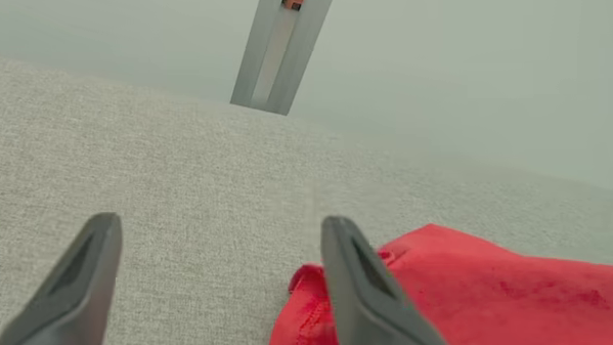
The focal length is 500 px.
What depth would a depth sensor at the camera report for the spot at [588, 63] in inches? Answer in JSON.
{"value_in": 35.9}
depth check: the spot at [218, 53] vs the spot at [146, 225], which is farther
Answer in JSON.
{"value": "spot at [218, 53]"}
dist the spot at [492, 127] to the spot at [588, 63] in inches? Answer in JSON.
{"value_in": 6.8}
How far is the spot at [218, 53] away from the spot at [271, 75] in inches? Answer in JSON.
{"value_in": 3.6}
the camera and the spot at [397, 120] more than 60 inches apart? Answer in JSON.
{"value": false}
